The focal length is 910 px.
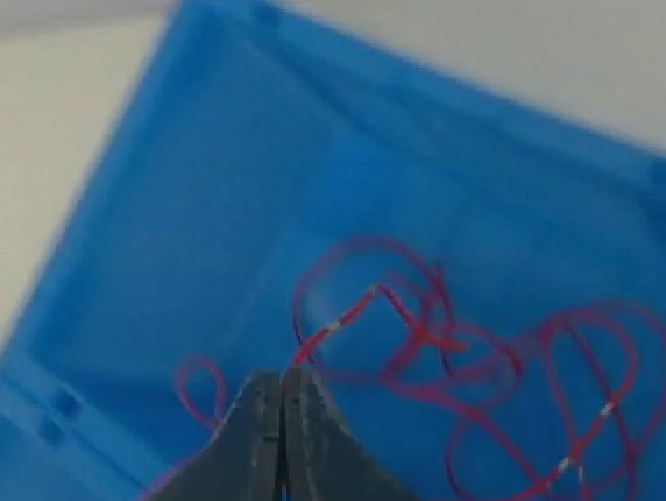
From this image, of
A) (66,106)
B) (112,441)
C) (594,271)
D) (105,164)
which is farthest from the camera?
(66,106)

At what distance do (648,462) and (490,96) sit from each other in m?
0.146

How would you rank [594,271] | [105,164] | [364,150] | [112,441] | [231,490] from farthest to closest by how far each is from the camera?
[364,150], [594,271], [105,164], [112,441], [231,490]

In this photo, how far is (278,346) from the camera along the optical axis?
0.383m

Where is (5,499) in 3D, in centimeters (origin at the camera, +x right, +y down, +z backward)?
(-11.9, 9.0, -32.0)

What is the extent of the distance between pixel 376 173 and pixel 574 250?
8.8 cm

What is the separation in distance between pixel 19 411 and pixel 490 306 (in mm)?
176

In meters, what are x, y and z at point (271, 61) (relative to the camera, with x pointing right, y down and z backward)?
(-0.022, -0.067, -0.326)

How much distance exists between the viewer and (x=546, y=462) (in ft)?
1.077

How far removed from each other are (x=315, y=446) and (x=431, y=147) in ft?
0.781

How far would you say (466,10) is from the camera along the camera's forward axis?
384mm

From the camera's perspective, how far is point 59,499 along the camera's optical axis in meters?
0.343

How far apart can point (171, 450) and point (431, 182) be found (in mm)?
157

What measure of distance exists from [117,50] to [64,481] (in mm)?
227

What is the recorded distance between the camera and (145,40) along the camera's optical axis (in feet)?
1.500

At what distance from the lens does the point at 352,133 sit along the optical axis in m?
0.387

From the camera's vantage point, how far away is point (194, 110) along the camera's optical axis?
1.039ft

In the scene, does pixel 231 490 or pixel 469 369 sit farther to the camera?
pixel 469 369

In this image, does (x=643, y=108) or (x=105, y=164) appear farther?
(x=643, y=108)

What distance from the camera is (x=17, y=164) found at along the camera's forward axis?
1.564 ft

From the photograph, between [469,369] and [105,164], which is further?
[469,369]

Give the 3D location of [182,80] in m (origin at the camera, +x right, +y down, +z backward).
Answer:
(-0.051, -0.057, -0.308)

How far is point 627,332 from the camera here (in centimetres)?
32.8
